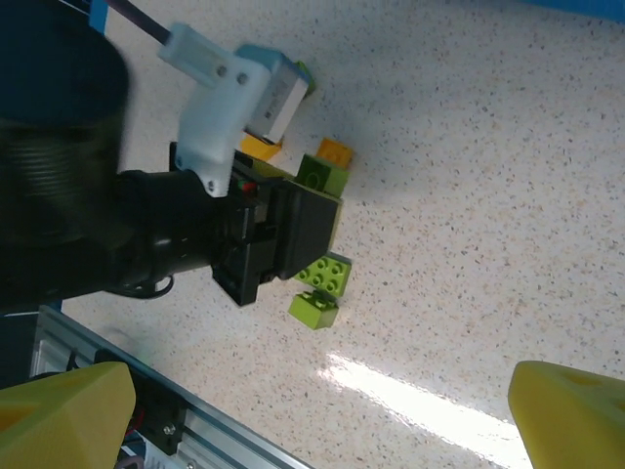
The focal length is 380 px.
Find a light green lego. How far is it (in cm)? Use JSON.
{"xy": [313, 310], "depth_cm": 33.4}
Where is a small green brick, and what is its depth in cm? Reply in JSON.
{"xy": [317, 173], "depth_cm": 27.6}
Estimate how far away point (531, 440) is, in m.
0.09
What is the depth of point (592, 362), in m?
0.25
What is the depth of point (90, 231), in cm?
14.3
